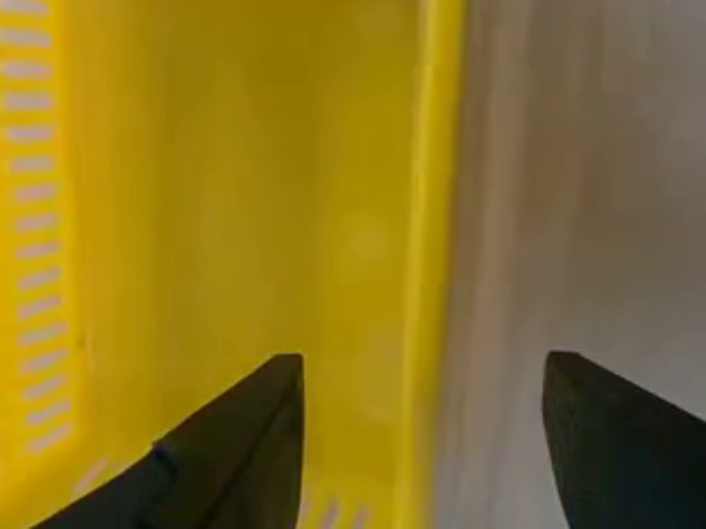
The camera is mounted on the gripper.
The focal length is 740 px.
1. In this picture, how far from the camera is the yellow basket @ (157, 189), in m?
~0.186 m
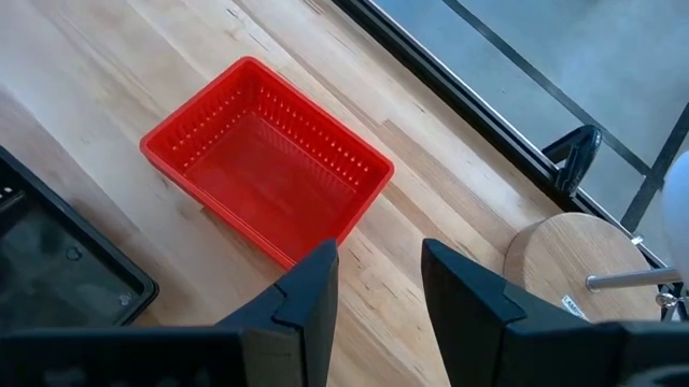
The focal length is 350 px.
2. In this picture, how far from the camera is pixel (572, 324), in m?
~0.058 m
